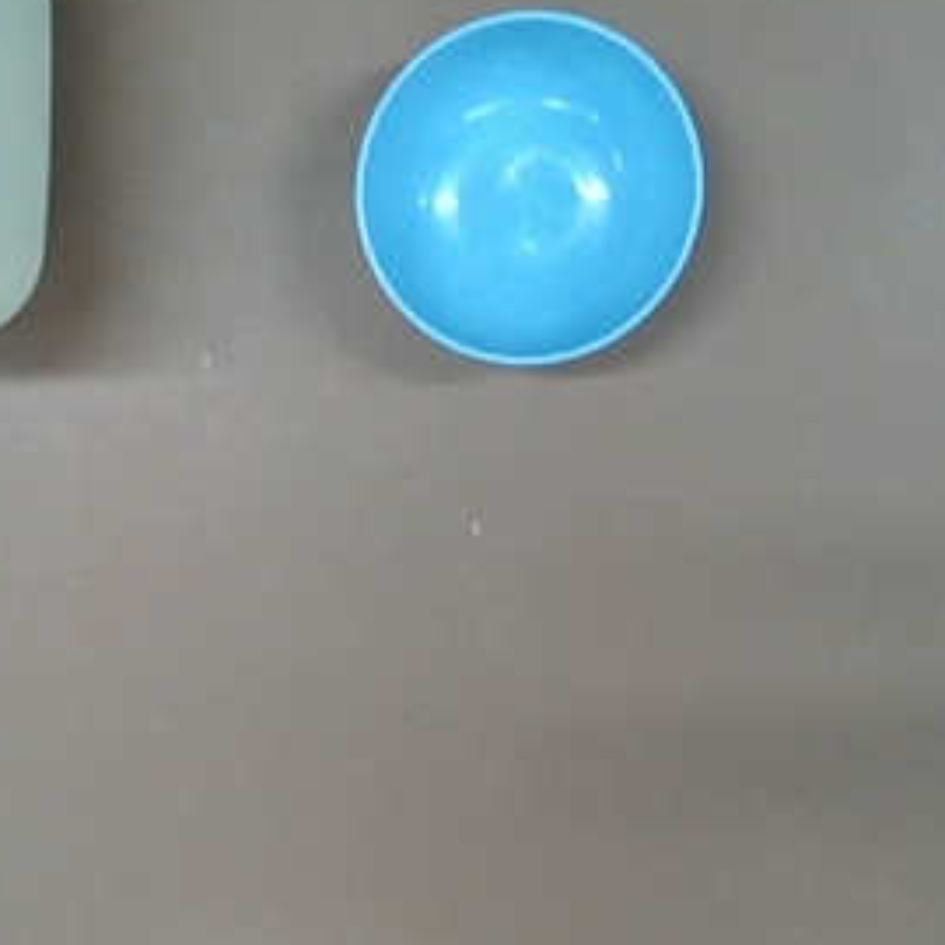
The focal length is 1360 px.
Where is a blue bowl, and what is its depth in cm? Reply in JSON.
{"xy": [530, 180], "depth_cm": 55.9}
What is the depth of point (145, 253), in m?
0.596
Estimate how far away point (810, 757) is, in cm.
60.1
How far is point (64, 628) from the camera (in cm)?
61.9
